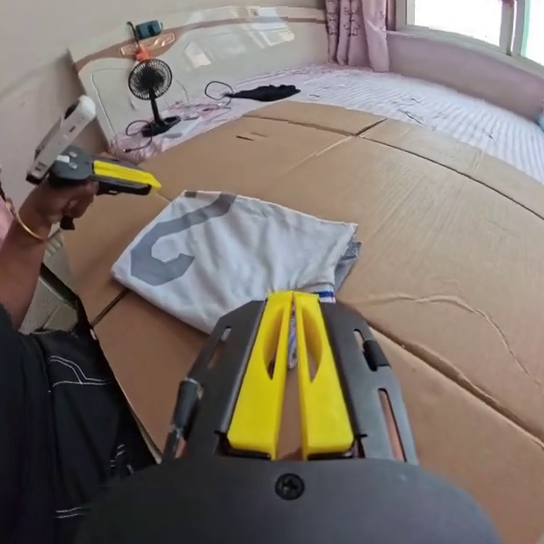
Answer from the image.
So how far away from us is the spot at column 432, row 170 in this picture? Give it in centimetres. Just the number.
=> 52.8
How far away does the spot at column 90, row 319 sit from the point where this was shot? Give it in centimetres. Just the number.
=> 38.8
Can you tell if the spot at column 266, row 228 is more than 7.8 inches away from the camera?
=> Yes
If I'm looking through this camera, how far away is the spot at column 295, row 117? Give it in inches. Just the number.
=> 34.7
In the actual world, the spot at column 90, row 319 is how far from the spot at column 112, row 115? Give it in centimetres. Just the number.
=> 135.0
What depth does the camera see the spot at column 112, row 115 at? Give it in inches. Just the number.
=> 43.5
